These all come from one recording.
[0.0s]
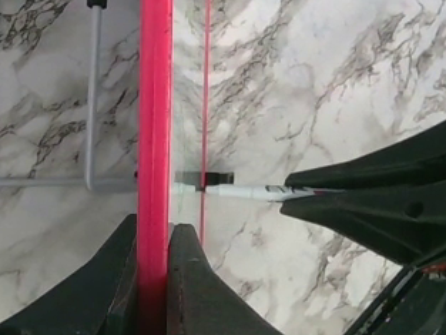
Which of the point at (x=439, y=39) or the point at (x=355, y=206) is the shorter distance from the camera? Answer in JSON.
{"answer": "point at (x=355, y=206)"}

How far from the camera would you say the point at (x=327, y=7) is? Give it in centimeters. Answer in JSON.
{"answer_cm": 48.1}

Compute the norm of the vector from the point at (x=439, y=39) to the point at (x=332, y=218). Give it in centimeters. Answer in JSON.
{"answer_cm": 32.5}

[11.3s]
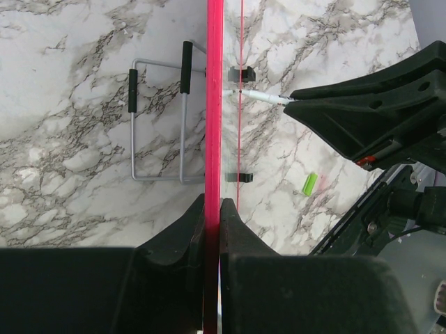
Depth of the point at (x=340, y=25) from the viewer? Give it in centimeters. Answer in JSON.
{"answer_cm": 50.2}

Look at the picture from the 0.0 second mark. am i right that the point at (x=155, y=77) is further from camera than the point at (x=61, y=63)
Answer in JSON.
{"answer": false}

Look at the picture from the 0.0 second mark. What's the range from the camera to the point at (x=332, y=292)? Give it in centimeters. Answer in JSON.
{"answer_cm": 51.6}

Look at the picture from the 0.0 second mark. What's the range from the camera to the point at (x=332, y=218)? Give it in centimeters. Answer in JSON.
{"answer_cm": 31.9}

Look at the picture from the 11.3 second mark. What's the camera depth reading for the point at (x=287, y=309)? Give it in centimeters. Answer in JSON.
{"answer_cm": 3.0}

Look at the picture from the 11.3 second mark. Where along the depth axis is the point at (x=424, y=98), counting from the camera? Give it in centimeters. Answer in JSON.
{"answer_cm": 17.9}

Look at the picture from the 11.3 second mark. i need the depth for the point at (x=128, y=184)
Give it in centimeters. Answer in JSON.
{"answer_cm": 35.1}

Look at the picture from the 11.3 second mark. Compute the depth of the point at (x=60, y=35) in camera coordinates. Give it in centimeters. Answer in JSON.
{"answer_cm": 30.2}

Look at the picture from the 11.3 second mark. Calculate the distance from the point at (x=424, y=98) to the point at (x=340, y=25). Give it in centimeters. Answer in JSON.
{"answer_cm": 40.1}

